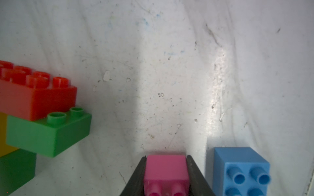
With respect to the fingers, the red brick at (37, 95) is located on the left.
